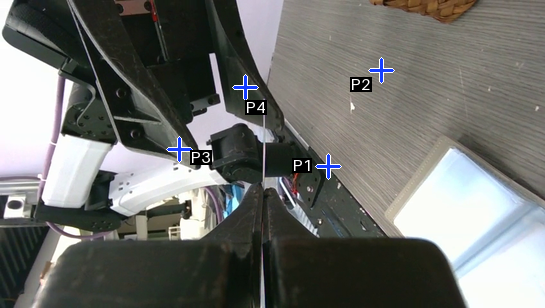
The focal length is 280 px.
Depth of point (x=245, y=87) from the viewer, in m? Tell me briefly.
Roughly 0.198 meters from the viewpoint.

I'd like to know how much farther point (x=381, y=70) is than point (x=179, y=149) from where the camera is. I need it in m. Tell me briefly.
0.146 meters behind.

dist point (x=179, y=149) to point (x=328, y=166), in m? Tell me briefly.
I get 0.291 meters.

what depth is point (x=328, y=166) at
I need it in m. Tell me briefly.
It's about 0.421 meters away.

